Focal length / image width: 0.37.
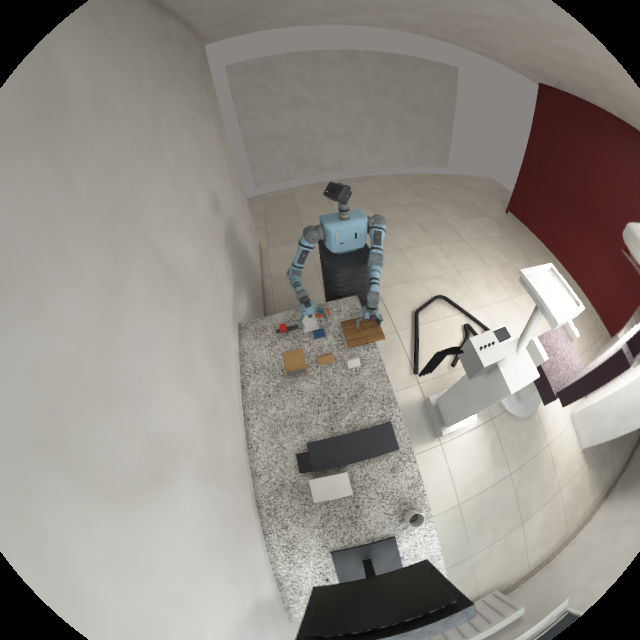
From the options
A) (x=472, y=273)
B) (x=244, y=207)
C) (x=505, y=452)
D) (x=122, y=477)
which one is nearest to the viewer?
(x=122, y=477)

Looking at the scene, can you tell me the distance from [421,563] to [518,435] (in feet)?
6.253

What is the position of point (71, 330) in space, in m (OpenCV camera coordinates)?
(-0.484, 0.020, 0.281)

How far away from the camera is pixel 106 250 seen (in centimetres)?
40.8

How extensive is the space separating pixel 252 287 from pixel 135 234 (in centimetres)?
167.2

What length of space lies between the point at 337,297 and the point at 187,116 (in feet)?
5.296

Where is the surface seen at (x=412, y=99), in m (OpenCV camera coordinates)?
(2.087, -4.974, 3.429)

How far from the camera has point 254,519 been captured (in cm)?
78.6

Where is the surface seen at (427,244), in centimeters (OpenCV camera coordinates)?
(155.7, -109.4, 309.1)

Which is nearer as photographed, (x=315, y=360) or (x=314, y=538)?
(x=314, y=538)

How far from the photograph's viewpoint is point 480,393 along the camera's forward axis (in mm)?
1119

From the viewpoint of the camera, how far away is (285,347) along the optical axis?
1365 millimetres

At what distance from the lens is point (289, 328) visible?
1420 mm

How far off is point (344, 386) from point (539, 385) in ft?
5.360

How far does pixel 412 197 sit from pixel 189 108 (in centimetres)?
411.2

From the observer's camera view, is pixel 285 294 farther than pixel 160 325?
Yes

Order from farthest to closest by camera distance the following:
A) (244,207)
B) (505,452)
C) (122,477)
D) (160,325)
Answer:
(244,207) → (505,452) → (160,325) → (122,477)

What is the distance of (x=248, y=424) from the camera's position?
1121 millimetres

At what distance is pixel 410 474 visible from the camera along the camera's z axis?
90.2 centimetres

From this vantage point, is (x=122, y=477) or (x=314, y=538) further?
(x=314, y=538)

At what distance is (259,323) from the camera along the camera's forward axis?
148.0 centimetres

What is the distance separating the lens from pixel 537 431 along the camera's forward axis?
1.494 m

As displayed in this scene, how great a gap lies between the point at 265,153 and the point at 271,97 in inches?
51.08
